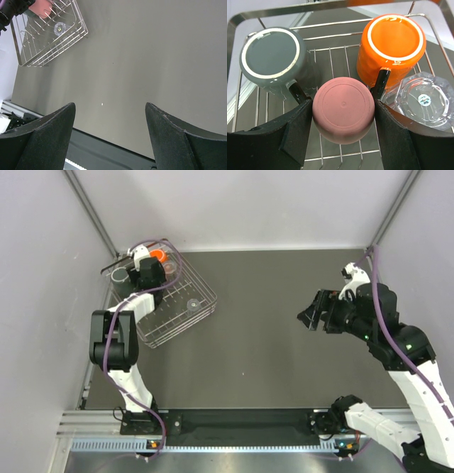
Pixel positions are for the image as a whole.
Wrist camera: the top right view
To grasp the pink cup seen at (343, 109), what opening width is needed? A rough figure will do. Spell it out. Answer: Six centimetres
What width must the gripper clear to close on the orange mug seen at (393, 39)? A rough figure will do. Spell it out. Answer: Eight centimetres
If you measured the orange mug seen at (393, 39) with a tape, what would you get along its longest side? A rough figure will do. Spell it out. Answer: Twelve centimetres
